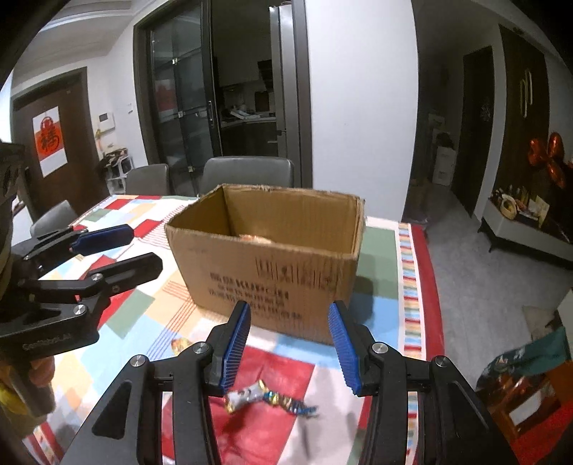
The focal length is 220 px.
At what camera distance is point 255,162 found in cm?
67.8

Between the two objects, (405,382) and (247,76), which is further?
(247,76)

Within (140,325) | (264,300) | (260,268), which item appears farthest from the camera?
(140,325)

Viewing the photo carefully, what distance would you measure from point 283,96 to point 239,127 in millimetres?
2217

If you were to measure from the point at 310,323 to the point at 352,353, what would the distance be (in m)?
0.181

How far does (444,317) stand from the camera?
1.043 metres

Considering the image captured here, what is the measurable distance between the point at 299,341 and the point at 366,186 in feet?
3.852

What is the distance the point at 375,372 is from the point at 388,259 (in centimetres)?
37.9

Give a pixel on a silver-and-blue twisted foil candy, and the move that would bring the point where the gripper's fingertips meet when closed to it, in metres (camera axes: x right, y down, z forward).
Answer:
(267, 398), offset (-0.027, 0.140, 0.082)

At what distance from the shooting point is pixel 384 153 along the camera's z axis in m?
1.093

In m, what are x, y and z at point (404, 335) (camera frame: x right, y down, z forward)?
(0.165, 0.130, 0.271)

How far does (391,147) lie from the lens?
41.55 inches

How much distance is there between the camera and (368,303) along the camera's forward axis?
327 millimetres

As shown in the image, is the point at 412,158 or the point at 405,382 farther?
the point at 412,158

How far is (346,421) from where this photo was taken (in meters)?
0.188

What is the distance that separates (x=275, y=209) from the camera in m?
0.348

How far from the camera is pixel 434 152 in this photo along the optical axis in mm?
2563

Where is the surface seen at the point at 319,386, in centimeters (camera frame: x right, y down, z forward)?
(3.6, 17.1, 23.0)
